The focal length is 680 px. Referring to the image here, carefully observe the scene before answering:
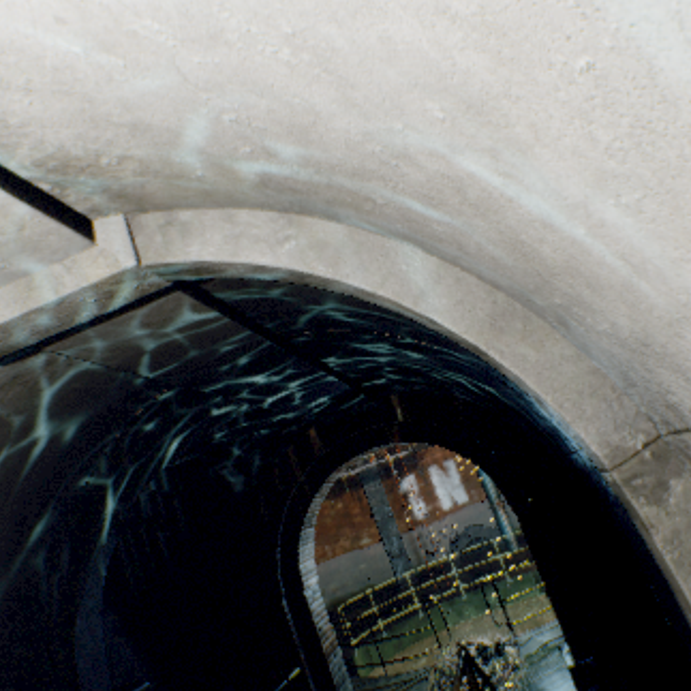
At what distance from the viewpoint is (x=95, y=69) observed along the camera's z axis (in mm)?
1900

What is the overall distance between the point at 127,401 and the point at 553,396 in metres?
3.67

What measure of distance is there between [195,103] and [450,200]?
0.76 metres

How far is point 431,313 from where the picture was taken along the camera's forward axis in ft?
8.52

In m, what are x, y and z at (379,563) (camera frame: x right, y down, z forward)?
(1.26, 7.58, 23.13)

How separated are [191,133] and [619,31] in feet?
5.18

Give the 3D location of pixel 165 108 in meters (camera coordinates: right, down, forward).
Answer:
(-0.51, -0.68, 2.06)

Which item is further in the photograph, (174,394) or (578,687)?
(578,687)

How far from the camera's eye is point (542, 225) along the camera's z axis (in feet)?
5.44

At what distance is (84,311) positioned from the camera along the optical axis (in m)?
3.13

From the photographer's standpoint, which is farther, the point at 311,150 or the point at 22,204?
the point at 22,204

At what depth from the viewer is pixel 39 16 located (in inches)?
66.7

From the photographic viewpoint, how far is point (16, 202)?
246 centimetres

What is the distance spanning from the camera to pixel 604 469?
243 cm

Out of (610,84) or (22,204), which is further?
(22,204)

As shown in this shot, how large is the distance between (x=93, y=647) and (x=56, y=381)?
284 centimetres

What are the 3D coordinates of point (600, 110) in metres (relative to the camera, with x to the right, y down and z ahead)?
(0.40, -0.36, 1.06)

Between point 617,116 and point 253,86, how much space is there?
3.38 feet

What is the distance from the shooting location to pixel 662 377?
1875 millimetres

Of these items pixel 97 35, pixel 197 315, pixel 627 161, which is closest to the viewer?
pixel 627 161

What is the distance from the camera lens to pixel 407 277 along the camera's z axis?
2642 millimetres

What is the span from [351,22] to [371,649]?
19021 millimetres

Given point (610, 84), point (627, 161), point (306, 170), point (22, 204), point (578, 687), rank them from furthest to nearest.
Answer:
point (578, 687)
point (22, 204)
point (306, 170)
point (627, 161)
point (610, 84)
